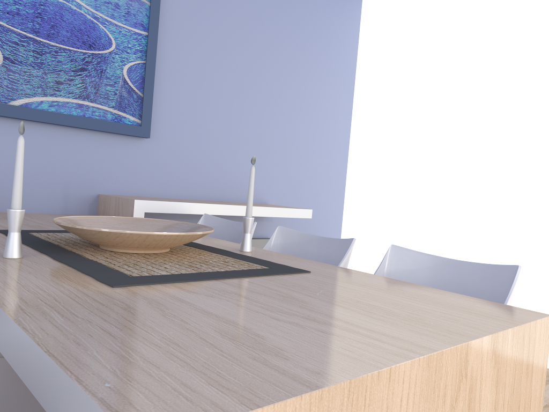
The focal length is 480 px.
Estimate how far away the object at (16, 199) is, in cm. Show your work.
Edge pixels: (22, 120), (12, 258)
Physical size ≈ 35.0 cm
Apparent size = √((22 − 12)² + (258 − 120)²) = 138 px
Distance = focal length × physical size ÷ apparent size = 480 × 35.0 ÷ 138 = 121.7 cm
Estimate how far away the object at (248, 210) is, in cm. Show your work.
Edge pixels: (253, 156), (245, 252)
Physical size ≈ 34.5 cm
Apparent size = √((253 − 245)² + (252 − 156)²) = 96 px
Distance = focal length × physical size ÷ apparent size = 480 × 34.5 ÷ 96 = 172.5 cm
